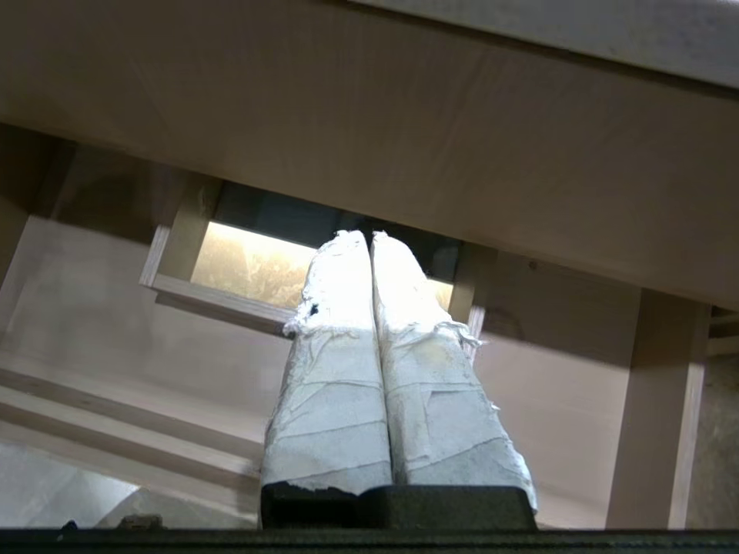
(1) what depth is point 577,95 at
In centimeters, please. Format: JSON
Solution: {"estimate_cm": 29.3}
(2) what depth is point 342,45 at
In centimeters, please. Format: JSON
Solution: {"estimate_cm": 29.5}
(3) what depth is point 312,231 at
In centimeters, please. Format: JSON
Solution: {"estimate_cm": 77.8}
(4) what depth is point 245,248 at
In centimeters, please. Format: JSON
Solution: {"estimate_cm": 76.5}
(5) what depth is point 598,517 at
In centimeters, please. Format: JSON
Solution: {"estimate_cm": 71.7}
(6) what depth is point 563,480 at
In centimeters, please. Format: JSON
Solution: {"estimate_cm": 72.2}
